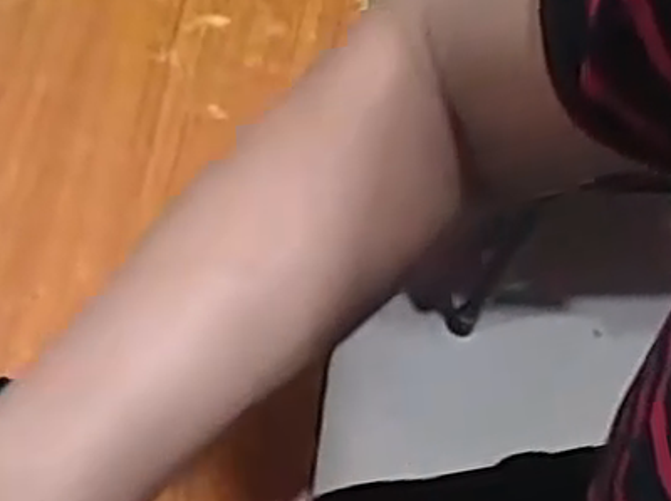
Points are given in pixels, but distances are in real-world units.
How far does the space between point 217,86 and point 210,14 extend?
0.044 m

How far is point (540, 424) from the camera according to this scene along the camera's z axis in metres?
1.113

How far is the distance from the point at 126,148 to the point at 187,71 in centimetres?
4.8

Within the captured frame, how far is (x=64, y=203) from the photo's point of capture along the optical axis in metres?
0.489

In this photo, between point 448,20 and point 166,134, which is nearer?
point 448,20

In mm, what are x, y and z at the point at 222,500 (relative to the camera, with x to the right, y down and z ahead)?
(-40, 89, 415)

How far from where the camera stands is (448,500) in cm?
57.0

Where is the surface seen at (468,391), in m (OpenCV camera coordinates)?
(0.126, 0.133, 1.109)

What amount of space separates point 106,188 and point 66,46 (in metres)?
0.081

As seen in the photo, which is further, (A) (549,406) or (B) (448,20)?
(A) (549,406)

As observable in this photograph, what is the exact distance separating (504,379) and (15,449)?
2.807ft

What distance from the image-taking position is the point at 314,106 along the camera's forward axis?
0.370 metres

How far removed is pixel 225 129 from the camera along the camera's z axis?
51.5 cm

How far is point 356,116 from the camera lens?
0.356m

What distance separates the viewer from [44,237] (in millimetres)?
477

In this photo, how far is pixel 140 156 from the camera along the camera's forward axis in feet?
1.645

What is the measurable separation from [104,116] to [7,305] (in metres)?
0.102

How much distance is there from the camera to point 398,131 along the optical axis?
1.148 ft

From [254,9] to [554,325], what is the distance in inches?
25.96

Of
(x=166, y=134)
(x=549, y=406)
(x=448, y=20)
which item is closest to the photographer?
(x=448, y=20)

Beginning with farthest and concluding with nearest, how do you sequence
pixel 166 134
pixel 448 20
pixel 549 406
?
pixel 549 406, pixel 166 134, pixel 448 20

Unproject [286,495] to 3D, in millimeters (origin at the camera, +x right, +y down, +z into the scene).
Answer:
(-18, 88, 421)
